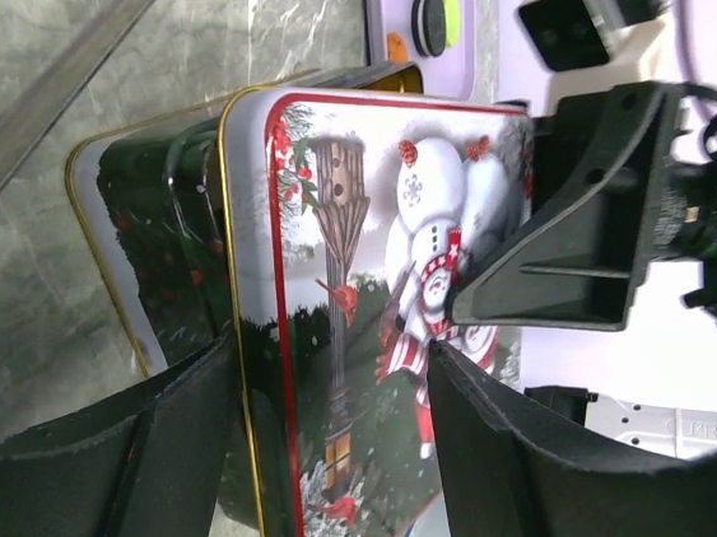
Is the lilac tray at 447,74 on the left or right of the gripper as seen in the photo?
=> right
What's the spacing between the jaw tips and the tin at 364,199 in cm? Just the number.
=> 4.6
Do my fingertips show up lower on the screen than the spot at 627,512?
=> no
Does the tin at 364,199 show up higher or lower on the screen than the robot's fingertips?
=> higher
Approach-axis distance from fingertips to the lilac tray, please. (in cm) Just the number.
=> 34.8
